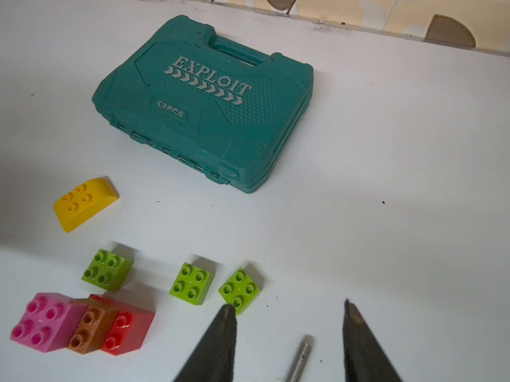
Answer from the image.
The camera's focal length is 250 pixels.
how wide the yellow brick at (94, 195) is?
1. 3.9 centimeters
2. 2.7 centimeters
1.

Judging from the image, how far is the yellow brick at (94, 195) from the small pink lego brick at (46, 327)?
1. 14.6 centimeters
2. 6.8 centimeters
1.

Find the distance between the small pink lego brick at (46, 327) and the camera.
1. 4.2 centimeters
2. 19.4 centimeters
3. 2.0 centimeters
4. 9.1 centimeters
2.

